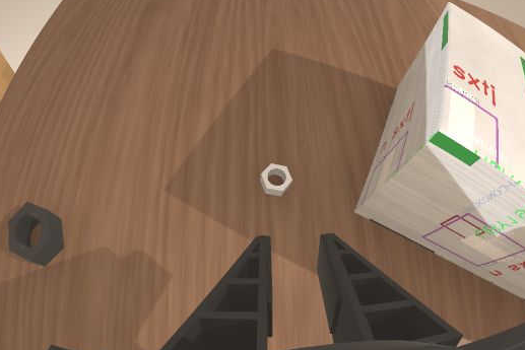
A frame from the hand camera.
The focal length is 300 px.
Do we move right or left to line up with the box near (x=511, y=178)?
Right.
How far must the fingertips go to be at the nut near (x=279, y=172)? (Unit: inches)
3.2 inches.
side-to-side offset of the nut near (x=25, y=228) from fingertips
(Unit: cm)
15.7 centimeters left.
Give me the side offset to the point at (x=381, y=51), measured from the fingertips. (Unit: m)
0.098 meters right.
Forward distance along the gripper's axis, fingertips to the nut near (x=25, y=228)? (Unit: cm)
3.3 centimeters.
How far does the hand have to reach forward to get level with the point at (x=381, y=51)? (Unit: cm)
18.8 centimeters.
